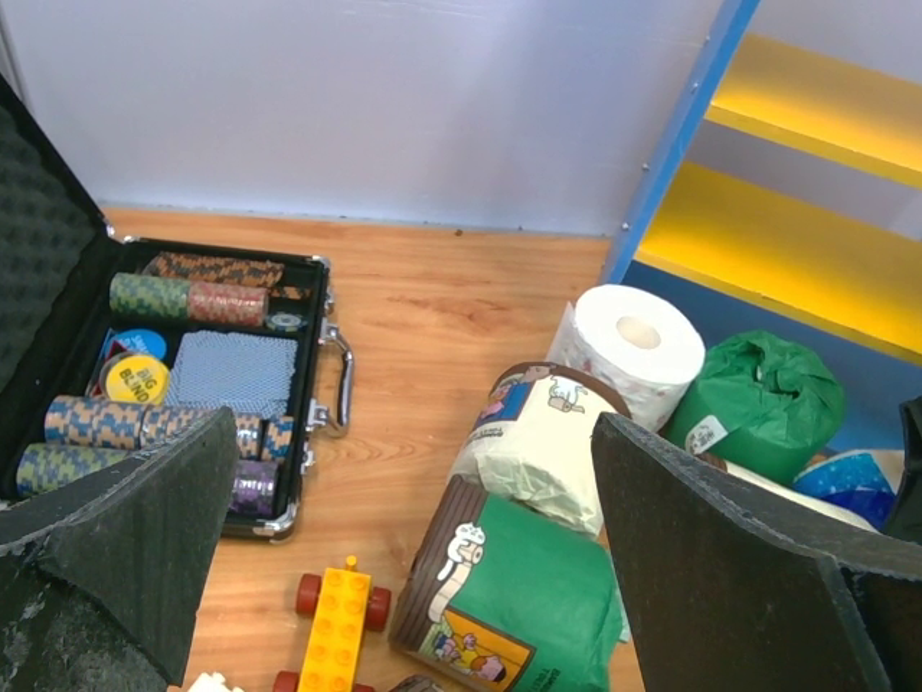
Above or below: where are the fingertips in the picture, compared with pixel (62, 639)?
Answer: The fingertips appear above pixel (62, 639) in the picture.
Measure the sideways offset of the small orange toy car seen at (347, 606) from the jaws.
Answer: From here, 46 mm to the left.
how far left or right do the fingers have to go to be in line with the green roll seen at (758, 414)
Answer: Best guess: 251 mm to the right.
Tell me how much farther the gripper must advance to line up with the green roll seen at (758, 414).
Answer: 173 mm more.
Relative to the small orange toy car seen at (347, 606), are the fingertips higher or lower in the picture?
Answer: The fingertips are higher in the picture.
